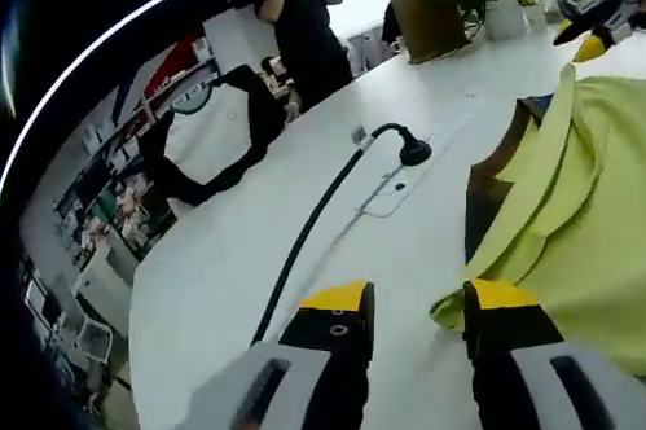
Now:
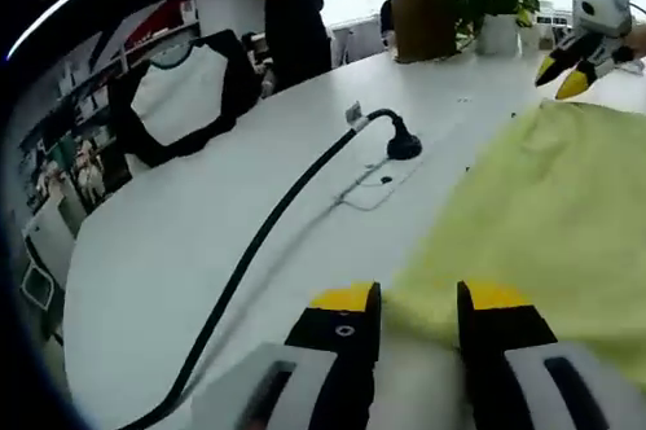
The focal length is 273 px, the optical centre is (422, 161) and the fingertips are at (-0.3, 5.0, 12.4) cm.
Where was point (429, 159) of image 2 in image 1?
[439, 160]
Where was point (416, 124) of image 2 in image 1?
[429, 126]
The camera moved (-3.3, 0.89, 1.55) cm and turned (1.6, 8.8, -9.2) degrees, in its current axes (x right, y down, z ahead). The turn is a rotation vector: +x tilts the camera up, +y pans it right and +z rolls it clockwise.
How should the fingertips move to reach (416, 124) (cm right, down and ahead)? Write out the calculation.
In image 1: (429, 126)
Lens distortion: small
Without the rotation = (429, 126) rotated by (-1.6, -8.8, 9.2) degrees = (392, 132)
Disparity in x = 392 - 416 = -24 px
Pixels from centre = 392 - 422 = -30 px
Depth = (focal length * move right - pixels from centre * move ahead) / disparity = (273 * (-3.3) - (-30) * 1.55) / (-24) = (-900.9 - (-46.5)) / (-24) = -854.4 / (-24) = 35.6 cm
Right of the camera = (x - centre x) * depth / focal length = (416 - 422) * 35.6 / 273 = -0.8 cm
Down from the camera = (y - centre y) * depth / focal length = (124 - 161) * 35.6 / 273 = -4.8 cm
Offset = (right, down, depth) - fingertips = (-0.8, -4.8, 35.6) - (-0.3, 5.0, 12.4) = (-0.5, -9.8, 23.2) cm
Between the fingers? no
